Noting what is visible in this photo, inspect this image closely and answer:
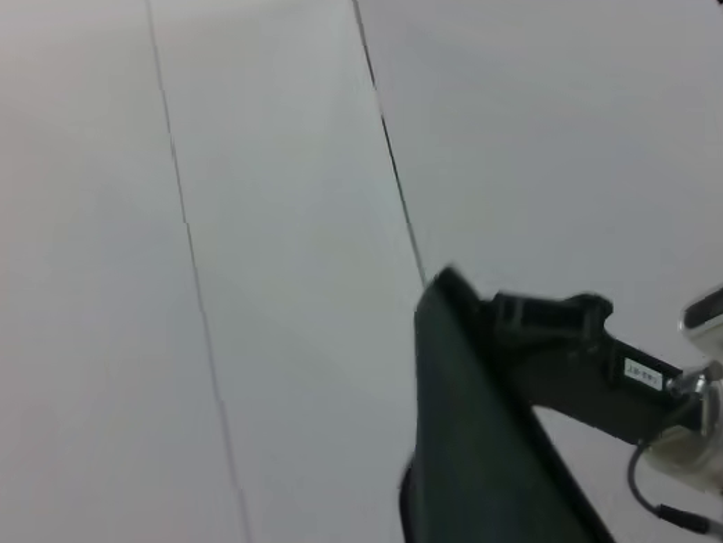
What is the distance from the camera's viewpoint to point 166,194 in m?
0.615

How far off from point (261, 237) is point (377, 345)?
152mm

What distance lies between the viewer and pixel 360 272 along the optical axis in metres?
0.776

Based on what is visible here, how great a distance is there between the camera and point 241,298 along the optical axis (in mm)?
637

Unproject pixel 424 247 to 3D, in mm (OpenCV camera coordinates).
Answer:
(65, -25, 875)

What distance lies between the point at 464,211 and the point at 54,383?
1.586 feet

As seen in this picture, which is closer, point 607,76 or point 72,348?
point 72,348

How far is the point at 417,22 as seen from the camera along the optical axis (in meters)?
0.911

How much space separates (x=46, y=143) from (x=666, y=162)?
0.529 meters

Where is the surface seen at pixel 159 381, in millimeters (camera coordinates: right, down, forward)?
(-131, 72, 546)

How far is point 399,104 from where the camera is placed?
35.70 inches

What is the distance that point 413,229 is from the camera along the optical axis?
887 millimetres

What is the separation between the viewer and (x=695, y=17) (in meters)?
0.781

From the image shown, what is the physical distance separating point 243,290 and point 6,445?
0.230 m

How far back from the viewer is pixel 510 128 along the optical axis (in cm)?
84.5

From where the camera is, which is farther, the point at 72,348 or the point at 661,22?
the point at 661,22

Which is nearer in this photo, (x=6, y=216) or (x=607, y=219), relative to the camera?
(x=6, y=216)

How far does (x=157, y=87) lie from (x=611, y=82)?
1.381 feet

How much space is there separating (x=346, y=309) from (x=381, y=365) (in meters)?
0.059

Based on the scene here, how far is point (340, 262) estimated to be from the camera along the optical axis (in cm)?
75.6

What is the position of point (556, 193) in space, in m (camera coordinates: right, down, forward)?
(0.186, -0.075, 0.816)
